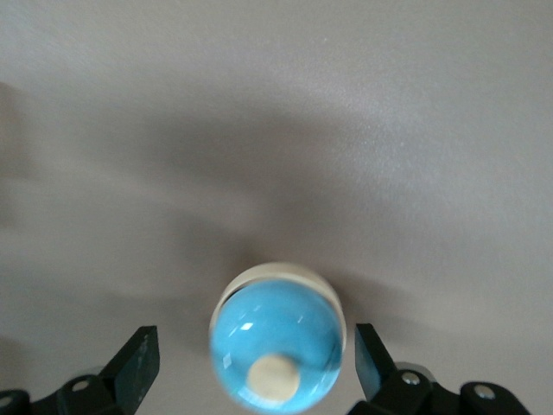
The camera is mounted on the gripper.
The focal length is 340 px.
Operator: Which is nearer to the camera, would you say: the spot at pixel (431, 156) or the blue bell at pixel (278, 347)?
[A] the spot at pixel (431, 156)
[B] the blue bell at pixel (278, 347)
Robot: [B]
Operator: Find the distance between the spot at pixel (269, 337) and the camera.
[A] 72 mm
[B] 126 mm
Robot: [B]
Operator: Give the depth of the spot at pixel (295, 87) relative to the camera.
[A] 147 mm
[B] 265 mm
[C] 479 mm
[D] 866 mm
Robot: [A]
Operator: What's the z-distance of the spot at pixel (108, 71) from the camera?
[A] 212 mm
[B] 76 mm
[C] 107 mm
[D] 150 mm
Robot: [D]
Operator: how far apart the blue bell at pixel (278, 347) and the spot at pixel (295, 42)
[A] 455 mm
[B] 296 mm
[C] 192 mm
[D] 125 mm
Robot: [D]
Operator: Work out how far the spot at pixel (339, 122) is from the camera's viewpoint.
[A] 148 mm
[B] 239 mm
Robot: [A]
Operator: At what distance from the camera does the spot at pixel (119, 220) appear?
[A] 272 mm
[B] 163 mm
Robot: [B]
